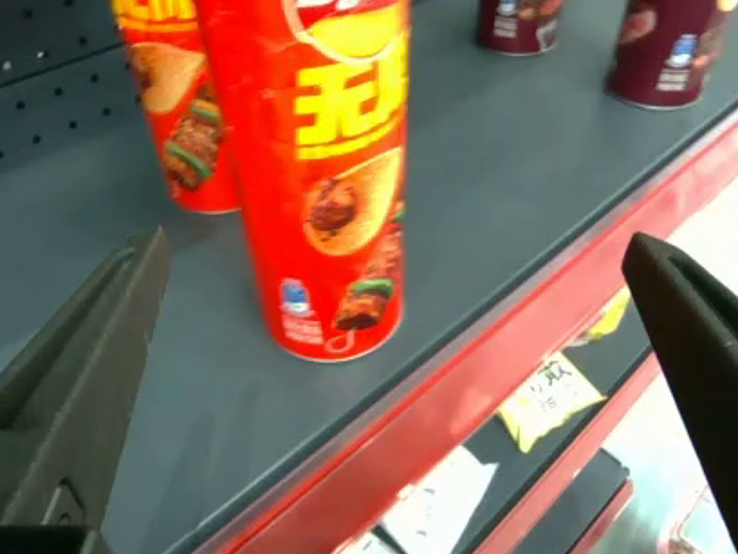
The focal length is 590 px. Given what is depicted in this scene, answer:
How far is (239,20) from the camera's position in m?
0.165

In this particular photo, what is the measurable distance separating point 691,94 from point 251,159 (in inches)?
13.60

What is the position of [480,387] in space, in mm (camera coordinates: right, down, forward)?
(53, 52, 280)

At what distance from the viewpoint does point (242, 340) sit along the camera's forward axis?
0.916ft

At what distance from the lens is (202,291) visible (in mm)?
303

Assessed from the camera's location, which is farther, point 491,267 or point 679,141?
point 679,141

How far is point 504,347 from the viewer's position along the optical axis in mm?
287

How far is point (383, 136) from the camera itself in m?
0.199

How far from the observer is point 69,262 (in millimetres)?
322

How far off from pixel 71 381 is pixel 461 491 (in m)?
0.609

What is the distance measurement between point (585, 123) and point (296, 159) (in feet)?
0.917

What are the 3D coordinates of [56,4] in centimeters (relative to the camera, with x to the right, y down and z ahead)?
(-19.2, -16.8, 36.1)

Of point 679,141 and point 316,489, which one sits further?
point 679,141

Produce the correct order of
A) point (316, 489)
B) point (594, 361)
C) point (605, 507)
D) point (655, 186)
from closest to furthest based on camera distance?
1. point (316, 489)
2. point (655, 186)
3. point (594, 361)
4. point (605, 507)

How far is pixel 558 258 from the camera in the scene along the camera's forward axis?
0.306 metres

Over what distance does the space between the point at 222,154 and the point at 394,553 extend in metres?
0.448

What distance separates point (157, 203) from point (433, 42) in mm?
287

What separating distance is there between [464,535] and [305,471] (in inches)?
17.93

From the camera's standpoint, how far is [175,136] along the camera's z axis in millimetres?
312

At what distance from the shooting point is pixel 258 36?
6.55 inches

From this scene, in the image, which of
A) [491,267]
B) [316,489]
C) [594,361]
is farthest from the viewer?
[594,361]

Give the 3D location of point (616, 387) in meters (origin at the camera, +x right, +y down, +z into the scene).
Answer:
(0.311, 0.138, 0.749)

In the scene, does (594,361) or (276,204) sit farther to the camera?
(594,361)
